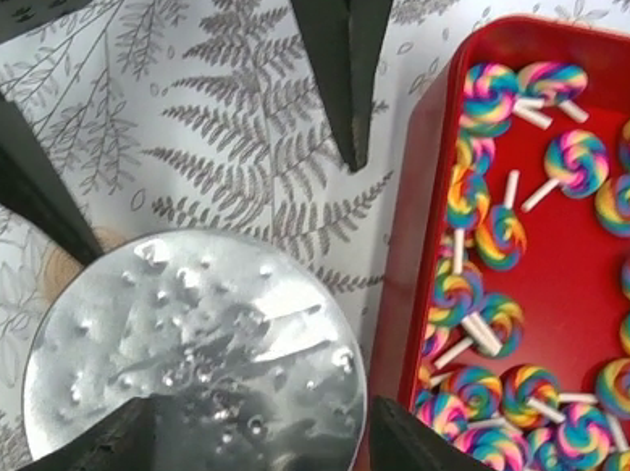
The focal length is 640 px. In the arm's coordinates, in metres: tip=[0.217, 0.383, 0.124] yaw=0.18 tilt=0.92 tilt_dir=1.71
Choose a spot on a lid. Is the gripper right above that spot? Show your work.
Lid: pixel (194, 405)
Going straight down, the gripper lands at: (260, 411)
Offset right in the image: about -0.015 m
Offset up in the image: about 0.001 m
Image right, in the arm's axes = (cos(yaw), sin(yaw)) = (cos(0.18), sin(0.18)) = (0.984, 0.179)
Image up, in the arm's axes = (-sin(yaw), cos(yaw)) = (-0.179, 0.984)
Move = offset right * image right + offset up * image up = -0.015 * (0.984, 0.179) + 0.001 * (-0.179, 0.984) = (-0.015, -0.002) m
Target = tip + move = (0.217, 0.383) + (-0.015, -0.002) = (0.202, 0.381) m
Distance to move = sqrt((-0.015)^2 + (-0.002)^2) = 0.015 m
Lined up (within 0.02 m)? 0.015 < 0.02, so yes
